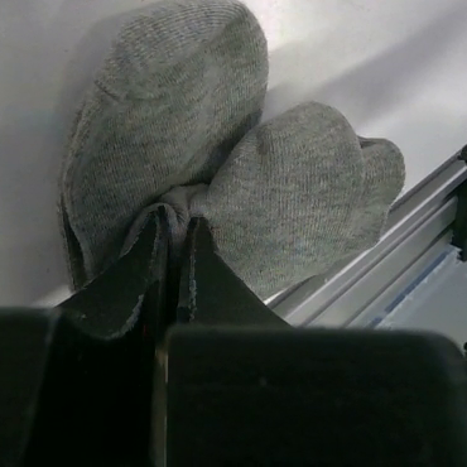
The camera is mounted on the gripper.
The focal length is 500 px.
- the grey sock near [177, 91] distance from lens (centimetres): 14.2
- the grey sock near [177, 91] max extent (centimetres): 8.4
